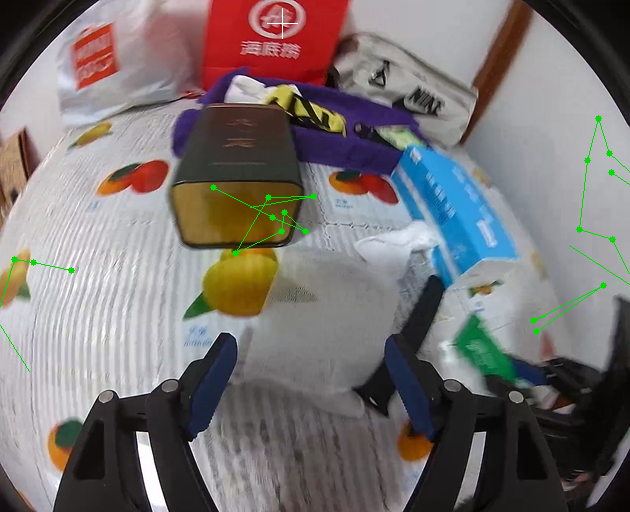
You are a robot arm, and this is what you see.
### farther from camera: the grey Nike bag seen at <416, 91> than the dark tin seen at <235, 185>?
yes

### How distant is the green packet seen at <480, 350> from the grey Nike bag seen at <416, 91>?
45.6 centimetres

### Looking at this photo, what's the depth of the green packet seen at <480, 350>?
16.2 centimetres

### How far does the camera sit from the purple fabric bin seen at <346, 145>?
22.9 centimetres

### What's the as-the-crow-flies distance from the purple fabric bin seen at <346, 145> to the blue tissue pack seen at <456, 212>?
13.2 centimetres

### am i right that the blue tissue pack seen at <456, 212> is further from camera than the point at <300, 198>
yes

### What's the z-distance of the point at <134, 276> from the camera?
13.6 centimetres

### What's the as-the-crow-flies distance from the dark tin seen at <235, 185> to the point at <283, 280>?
7.2 centimetres

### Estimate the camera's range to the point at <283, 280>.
16.5 centimetres

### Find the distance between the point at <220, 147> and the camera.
13.0 centimetres

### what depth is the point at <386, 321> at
16.8 centimetres

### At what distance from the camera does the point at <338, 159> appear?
24.4 centimetres

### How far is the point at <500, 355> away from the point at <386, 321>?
12.1 centimetres

